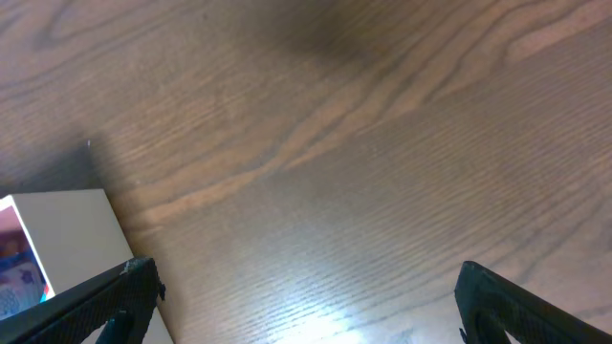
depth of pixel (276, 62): 30.3 cm.
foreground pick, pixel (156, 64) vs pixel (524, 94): Pixel (524, 94).
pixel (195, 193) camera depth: 31.3 cm.
